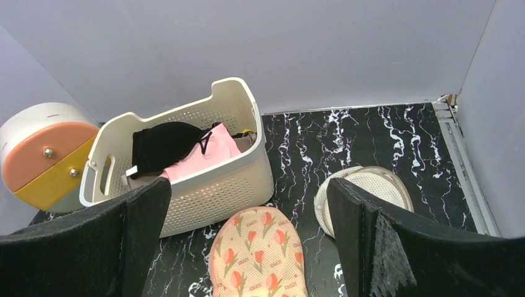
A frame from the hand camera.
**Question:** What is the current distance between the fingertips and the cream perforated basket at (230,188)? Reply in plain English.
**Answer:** The gap between the jaw tips and the cream perforated basket is about 38.3 cm.

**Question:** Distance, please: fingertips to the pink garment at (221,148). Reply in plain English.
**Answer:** The pink garment is located 40.9 cm from the end effector's fingertips.

